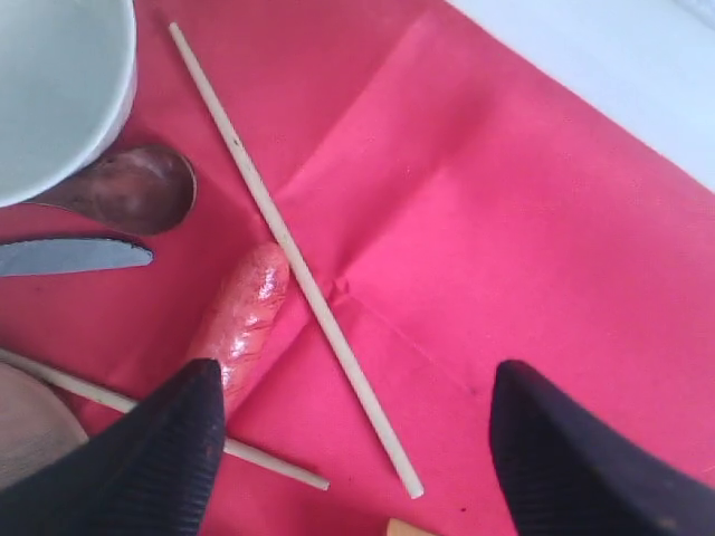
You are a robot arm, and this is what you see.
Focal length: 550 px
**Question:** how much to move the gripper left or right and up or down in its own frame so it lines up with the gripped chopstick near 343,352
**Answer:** left by 0.2 inches, down by 2.2 inches

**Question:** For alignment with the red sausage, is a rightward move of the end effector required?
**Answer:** no

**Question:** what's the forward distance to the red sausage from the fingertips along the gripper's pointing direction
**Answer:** approximately 4.0 inches

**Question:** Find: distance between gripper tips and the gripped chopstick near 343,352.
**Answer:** approximately 4.9 inches

